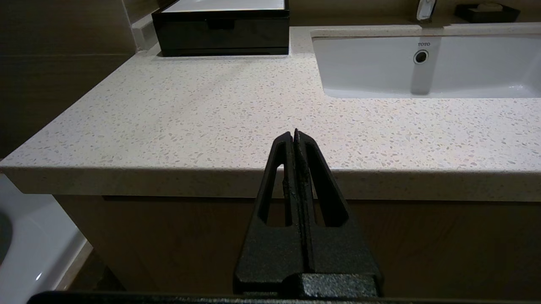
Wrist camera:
<question>So how far away from us is the surface at 227,145 in this picture? I need it in cm. Tell me briefly.</question>
<answer>The surface at 227,145 appears at a camera distance of 26.8cm.</answer>
<question>Looking at this photo, would you say the surface at 408,17 is nearer to the camera than the box at 221,29? (Y/N)</question>
<answer>N.</answer>
<question>What's the depth to the surface at 123,52? I need it in cm. Use a full sentence.</question>
<answer>The distance from the camera to the surface at 123,52 is 48.9cm.</answer>
<question>What's the depth to the surface at 148,36? I need it in cm. Use a full sentence.</question>
<answer>In camera coordinates, the surface at 148,36 has a depth of 49.0cm.</answer>
<question>In this image, which is closer: the surface at 248,62 or the surface at 140,141? Use a full sentence.</question>
<answer>Between the surface at 248,62 and the surface at 140,141, the one more in the foreground is the surface at 140,141.</answer>
